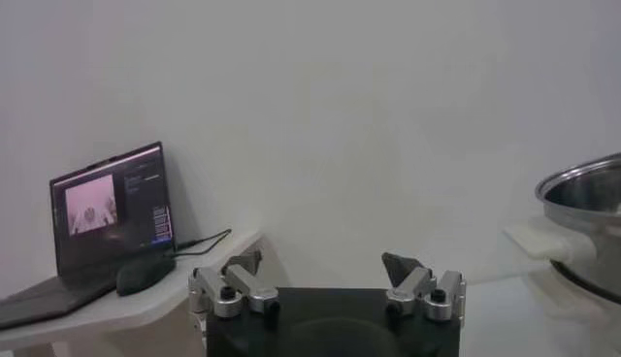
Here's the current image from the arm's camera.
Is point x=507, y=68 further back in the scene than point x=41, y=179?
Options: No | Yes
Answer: No
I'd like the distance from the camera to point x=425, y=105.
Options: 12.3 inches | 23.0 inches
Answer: 23.0 inches
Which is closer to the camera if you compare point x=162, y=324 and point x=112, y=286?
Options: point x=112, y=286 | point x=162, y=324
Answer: point x=112, y=286
